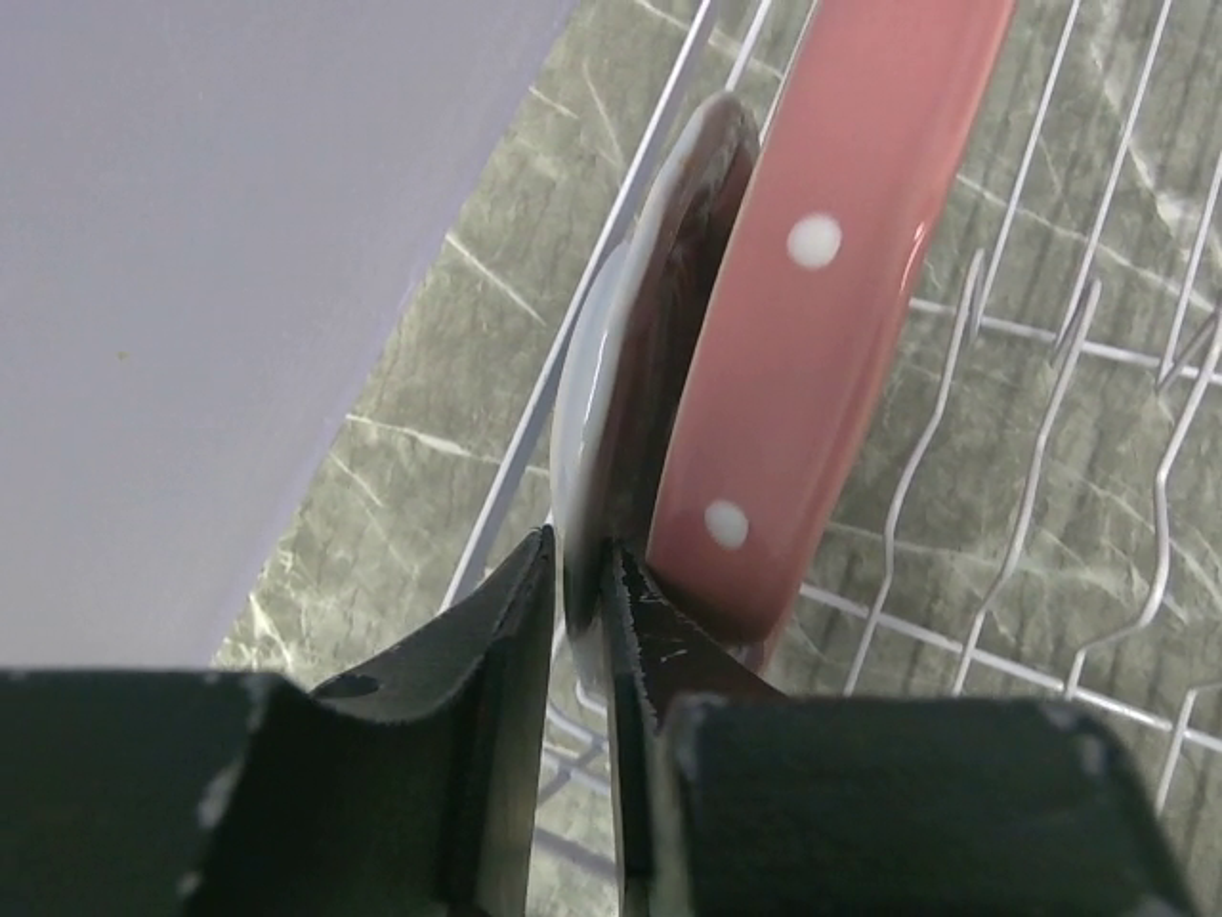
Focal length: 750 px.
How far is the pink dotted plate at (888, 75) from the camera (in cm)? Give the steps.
Actual size ~ 2.5 cm
Edges: (720, 269), (898, 331)
Size in pixels = sqrt((898 - 720)**2 + (331 - 269)**2) = 188 px
Distance = focal length * actual size / size in pixels = 750 * 2.5 / 188 = 10.0 cm
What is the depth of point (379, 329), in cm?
32.4
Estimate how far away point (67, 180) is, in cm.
19.7
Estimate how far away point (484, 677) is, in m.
0.081
